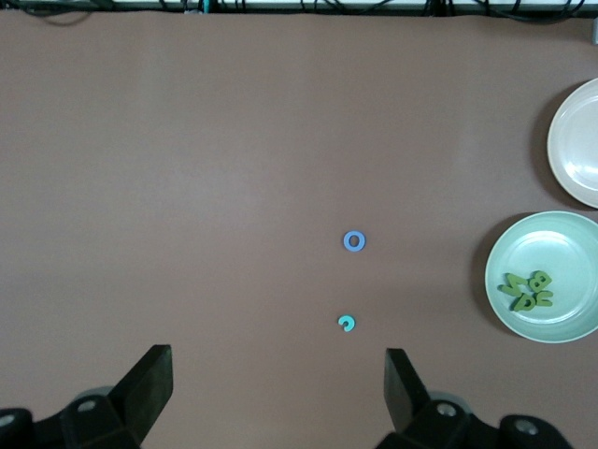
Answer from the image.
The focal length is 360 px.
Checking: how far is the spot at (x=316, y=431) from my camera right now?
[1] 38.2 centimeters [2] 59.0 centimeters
[2] 59.0 centimeters
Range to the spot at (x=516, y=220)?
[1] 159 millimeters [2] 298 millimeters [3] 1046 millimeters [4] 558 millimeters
[4] 558 millimeters
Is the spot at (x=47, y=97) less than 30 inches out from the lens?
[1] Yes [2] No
[1] Yes
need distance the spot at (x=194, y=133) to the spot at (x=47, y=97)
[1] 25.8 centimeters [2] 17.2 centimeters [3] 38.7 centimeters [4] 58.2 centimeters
[1] 25.8 centimeters
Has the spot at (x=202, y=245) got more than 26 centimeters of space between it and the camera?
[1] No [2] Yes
[2] Yes
